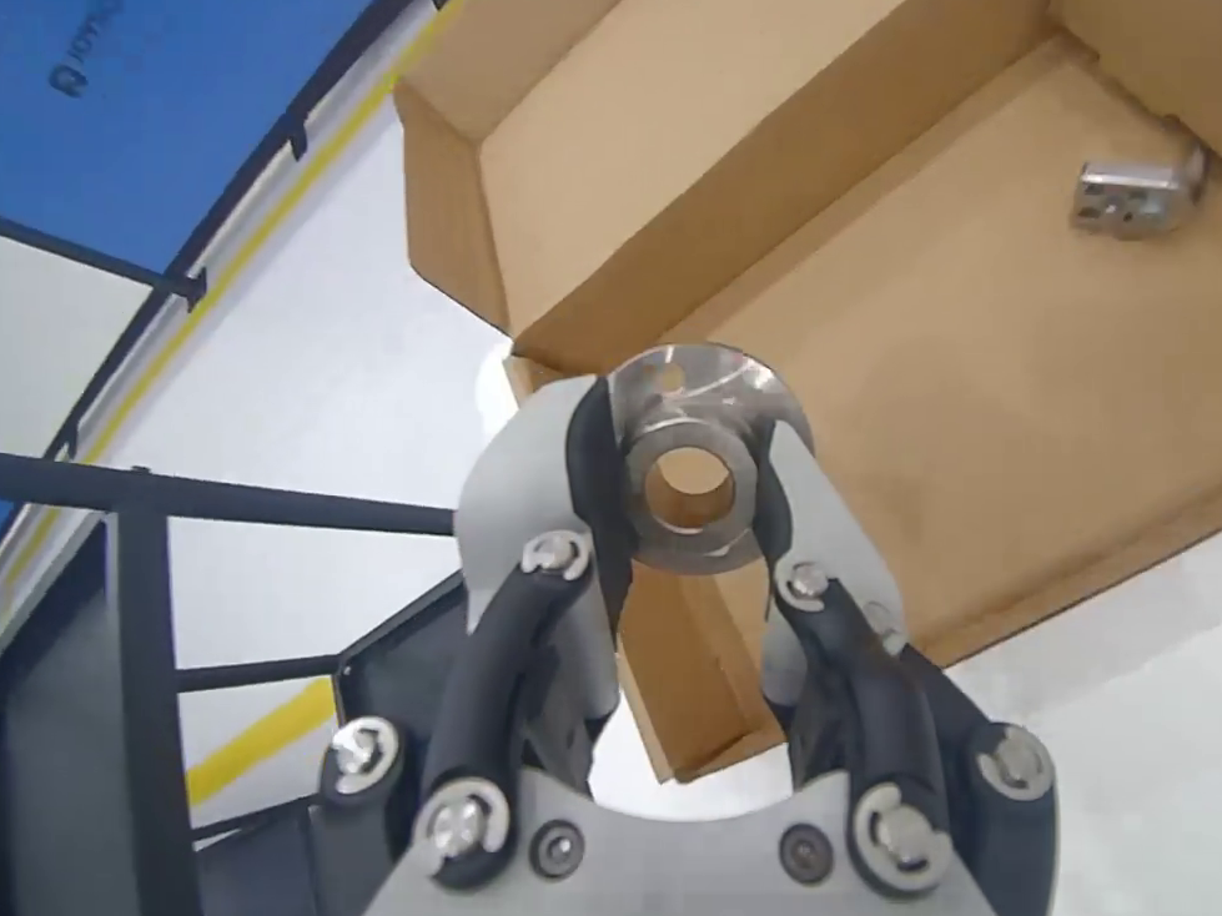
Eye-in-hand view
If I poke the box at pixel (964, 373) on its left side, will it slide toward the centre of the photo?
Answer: No
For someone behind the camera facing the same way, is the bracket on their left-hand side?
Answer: No
